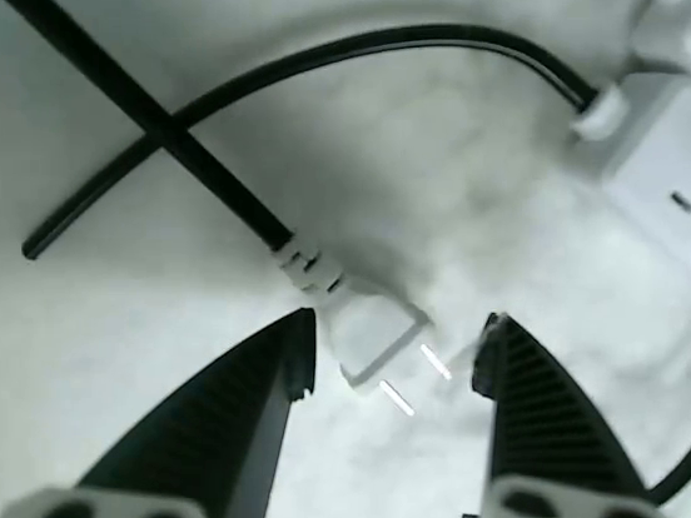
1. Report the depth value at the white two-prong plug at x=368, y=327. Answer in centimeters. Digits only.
14.2
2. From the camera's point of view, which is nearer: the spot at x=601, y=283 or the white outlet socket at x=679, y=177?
white outlet socket at x=679, y=177
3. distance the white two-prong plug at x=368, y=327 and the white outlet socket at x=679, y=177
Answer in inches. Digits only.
3.2
